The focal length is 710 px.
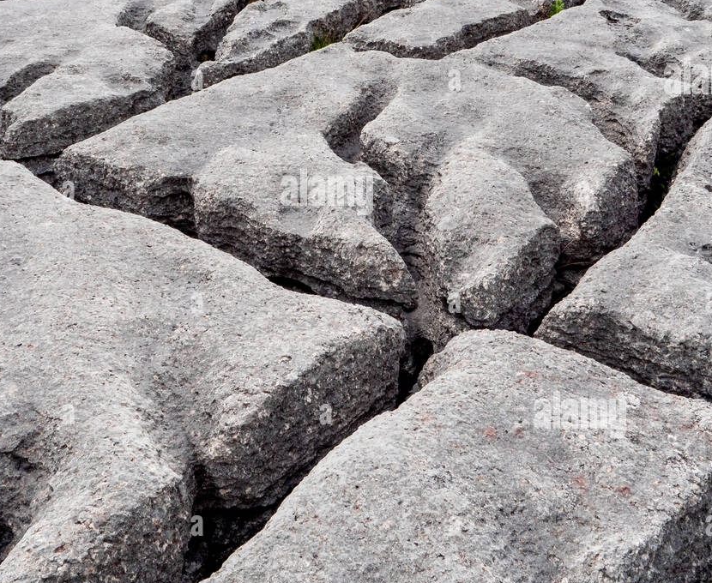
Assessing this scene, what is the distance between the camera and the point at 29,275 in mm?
4736

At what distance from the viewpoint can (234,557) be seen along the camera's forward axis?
336 centimetres

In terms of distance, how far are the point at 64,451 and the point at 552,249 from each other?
365 centimetres

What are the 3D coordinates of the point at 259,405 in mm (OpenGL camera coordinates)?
(-538, -623, -3986)

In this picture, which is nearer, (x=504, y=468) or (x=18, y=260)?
(x=504, y=468)

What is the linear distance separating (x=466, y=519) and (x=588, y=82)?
5.48 metres

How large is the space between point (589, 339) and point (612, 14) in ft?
18.8

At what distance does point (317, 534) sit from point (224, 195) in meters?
3.08

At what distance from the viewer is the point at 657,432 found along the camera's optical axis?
405 centimetres

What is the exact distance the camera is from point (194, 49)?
8659 millimetres

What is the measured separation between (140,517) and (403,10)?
748cm

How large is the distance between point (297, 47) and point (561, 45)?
3096mm

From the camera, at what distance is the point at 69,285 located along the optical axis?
4.64 meters

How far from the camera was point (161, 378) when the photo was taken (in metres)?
4.22

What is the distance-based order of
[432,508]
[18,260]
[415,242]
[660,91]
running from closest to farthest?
[432,508] → [18,260] → [415,242] → [660,91]

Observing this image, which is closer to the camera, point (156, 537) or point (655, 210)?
point (156, 537)

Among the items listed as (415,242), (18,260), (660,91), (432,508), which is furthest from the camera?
(660,91)

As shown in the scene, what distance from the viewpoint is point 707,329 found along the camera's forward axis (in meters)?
4.54

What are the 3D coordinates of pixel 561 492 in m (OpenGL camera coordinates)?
(1.01, -0.99, -3.67)

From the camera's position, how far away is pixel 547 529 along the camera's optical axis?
353cm

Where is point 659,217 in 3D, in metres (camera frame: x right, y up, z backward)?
(2.32, 0.58, -5.53)

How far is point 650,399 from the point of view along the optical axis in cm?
427

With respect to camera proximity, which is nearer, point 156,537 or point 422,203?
point 156,537
